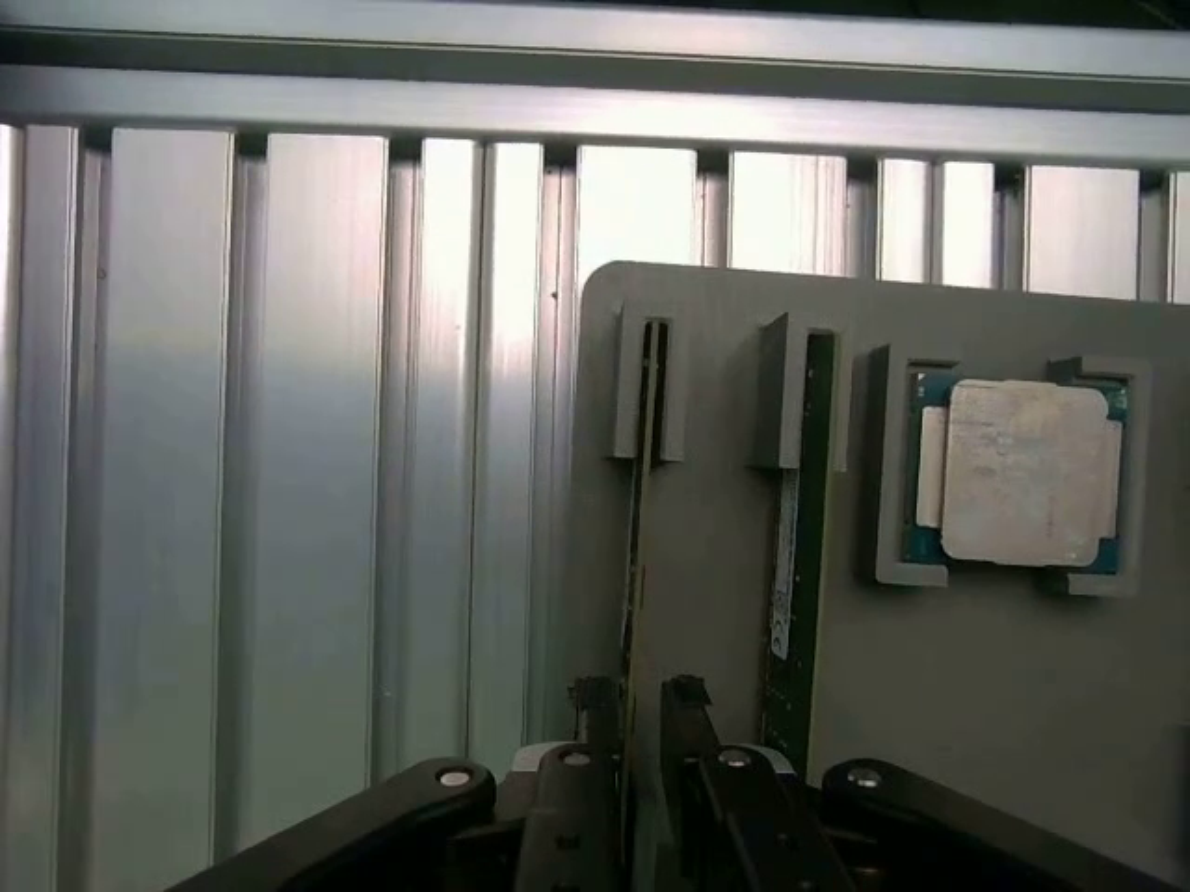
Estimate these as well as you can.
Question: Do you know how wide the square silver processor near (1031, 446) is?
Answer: 43 millimetres wide.

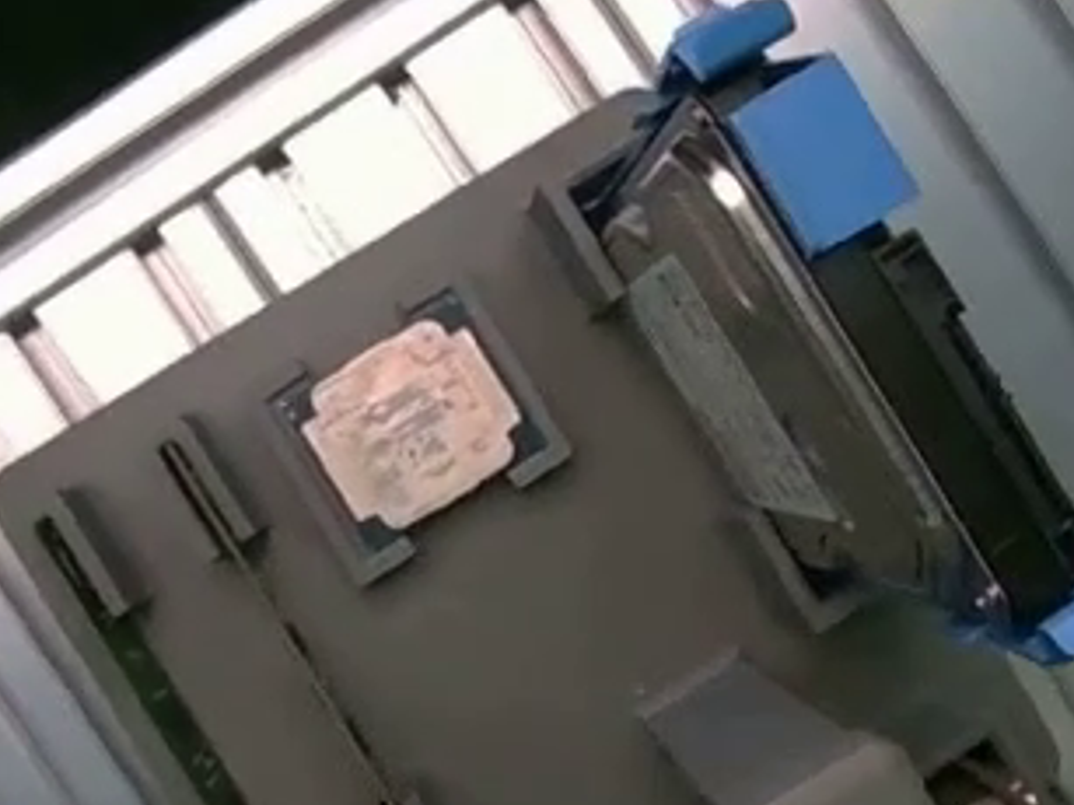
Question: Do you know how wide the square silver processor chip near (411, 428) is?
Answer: 49 millimetres wide.

